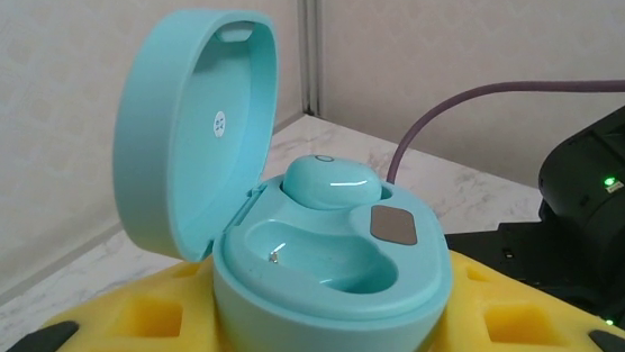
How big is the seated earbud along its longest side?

2.1 cm

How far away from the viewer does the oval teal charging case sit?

5.8 cm

